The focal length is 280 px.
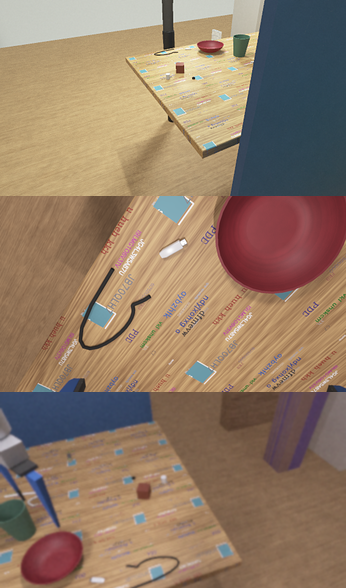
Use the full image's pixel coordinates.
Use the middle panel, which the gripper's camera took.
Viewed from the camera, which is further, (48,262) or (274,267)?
(48,262)

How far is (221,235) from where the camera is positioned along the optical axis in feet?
1.081

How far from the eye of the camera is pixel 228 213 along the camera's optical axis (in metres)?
0.326

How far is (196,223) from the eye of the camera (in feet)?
1.155

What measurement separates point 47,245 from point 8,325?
1.618 feet

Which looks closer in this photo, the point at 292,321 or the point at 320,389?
the point at 292,321

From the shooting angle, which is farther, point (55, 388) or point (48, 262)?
point (48, 262)

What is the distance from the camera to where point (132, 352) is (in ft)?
1.434

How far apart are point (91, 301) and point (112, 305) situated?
0.099 feet

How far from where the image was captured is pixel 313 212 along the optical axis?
33.8cm

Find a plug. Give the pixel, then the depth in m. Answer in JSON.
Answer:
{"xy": [173, 248], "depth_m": 0.357}

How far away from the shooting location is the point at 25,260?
1225 millimetres

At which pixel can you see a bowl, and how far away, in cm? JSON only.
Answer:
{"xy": [279, 240], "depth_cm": 35.8}

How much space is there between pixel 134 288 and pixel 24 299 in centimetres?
112.4

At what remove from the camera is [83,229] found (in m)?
1.169

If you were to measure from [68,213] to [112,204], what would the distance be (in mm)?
187

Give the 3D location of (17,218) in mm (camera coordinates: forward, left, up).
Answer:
(1148, 644, 314)

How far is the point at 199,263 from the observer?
37.5 centimetres

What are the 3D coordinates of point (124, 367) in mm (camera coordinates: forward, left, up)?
(450, 79, -120)
